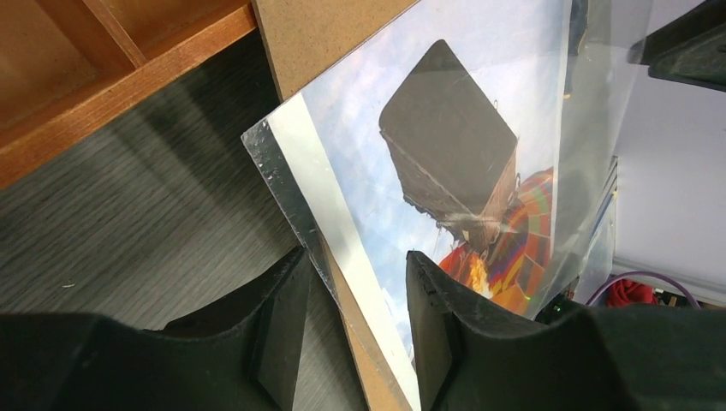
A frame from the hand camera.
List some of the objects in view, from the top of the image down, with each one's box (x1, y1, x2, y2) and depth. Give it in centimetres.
- brown fiberboard panel: [253, 0, 416, 100]; 11.4 cm
- wooden compartment tray: [0, 0, 257, 188]; 11.1 cm
- brown fiberboard panel: [320, 237, 411, 411]; 23.4 cm

